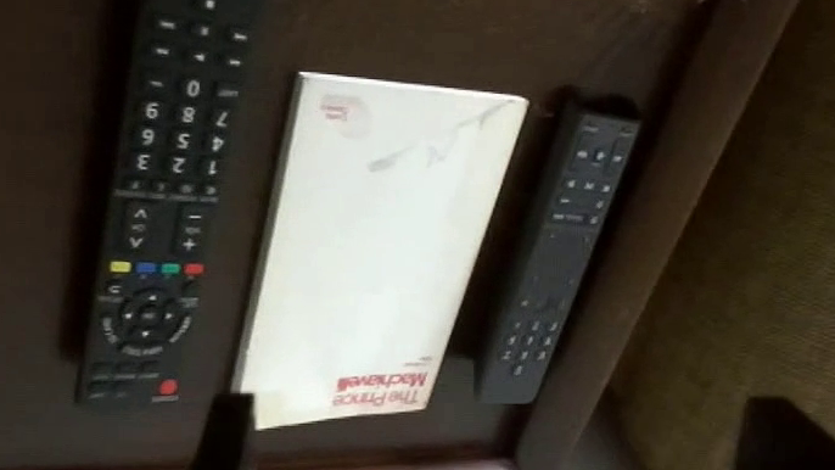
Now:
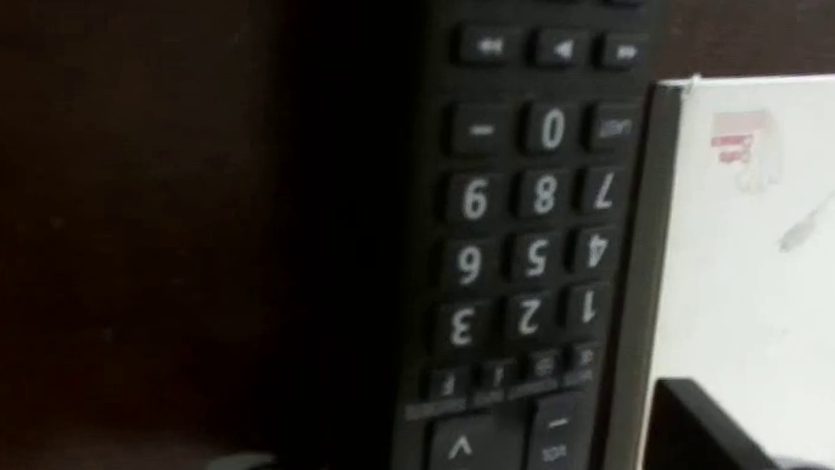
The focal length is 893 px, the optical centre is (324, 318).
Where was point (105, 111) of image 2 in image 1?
[8, 40]
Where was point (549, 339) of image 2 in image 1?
[191, 178]
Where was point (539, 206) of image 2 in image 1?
[185, 119]
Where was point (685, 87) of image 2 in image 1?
[306, 77]
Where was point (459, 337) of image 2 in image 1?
[141, 166]
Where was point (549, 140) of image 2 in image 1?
[191, 93]
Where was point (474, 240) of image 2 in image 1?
[151, 127]
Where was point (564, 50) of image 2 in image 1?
[200, 57]
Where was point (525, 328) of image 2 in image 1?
[176, 170]
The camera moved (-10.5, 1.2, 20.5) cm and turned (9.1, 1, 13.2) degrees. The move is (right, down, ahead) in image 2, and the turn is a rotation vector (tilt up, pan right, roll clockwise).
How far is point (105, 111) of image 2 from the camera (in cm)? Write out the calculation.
In image 1: (8, 40)
Lens distortion: small
Without the rotation = (8, 40) rotated by (-9.1, -1, -13.2) degrees = (-38, 265)
Disparity in y = 265 - 111 = 154 px
Pixels from centre = 265 - 318 = -53 px
Depth = (focal length * move down - pixels from centre * move ahead) / disparity = (893 * 1.2 - (-53) * 20.5) / 154 = (1071.6 - (-1086.5)) / 154 = 2158.1 / 154 = 14.0 cm
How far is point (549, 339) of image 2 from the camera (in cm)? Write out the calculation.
In image 1: (191, 178)
Lens distortion: small
Without the rotation = (191, 178) rotated by (-9.1, -1, -13.2) degrees = (164, 355)
Disparity in x = 164 - 549 = -385 px
Pixels from centre = 164 - 324 = -160 px
Depth = (focal length * move right - pixels from centre * move ahead) / disparity = (893 * (-10.5) - (-160) * 20.5) / (-385) = (-9376.5 - (-3280)) / (-385) = -6096.5 / (-385) = 15.8 cm
